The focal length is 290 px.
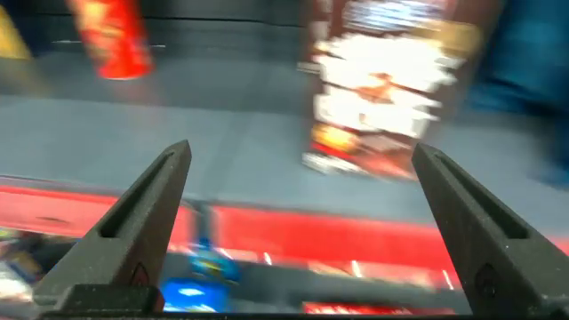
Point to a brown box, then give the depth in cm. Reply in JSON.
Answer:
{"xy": [382, 89], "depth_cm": 20.3}

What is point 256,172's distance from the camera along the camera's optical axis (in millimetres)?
260

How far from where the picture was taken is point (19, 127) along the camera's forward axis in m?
0.32

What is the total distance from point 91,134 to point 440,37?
0.33 metres

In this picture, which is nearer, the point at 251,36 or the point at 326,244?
the point at 326,244

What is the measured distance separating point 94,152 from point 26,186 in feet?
0.20

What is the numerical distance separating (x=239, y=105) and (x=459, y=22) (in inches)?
9.26

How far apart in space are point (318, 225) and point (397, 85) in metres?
0.12

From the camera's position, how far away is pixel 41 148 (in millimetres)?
287

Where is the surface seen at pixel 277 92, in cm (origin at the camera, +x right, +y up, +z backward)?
(-0.7, 8.4, -36.7)

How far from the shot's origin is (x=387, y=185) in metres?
0.25

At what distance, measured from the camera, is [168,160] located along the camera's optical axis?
106 mm

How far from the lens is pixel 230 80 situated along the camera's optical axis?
39.3cm

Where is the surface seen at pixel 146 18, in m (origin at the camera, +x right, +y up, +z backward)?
(-0.209, 0.215, -0.440)

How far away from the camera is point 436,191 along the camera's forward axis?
0.10 meters

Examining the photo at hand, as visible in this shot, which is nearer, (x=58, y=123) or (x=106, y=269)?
(x=106, y=269)

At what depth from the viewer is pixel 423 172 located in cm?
11.4

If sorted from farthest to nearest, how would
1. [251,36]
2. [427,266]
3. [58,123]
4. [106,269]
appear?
[251,36]
[58,123]
[427,266]
[106,269]
